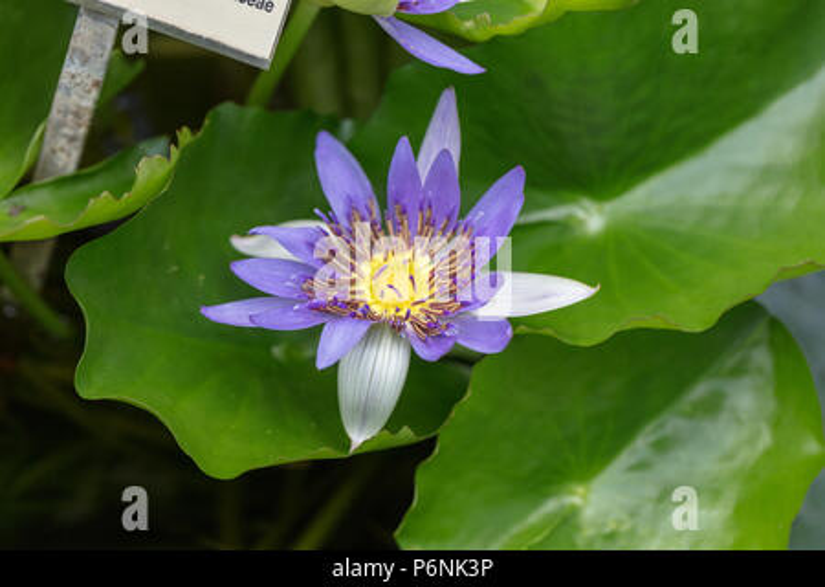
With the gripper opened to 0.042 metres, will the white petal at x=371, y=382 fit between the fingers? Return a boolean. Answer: True
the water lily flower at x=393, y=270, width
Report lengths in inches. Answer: 5.0 inches
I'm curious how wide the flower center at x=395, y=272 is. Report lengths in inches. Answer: 2.6 inches
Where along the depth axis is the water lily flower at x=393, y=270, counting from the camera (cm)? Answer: 50.0 centimetres
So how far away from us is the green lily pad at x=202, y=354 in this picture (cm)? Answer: 50.8 centimetres
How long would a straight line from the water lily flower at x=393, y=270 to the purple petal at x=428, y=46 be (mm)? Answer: 89 millimetres
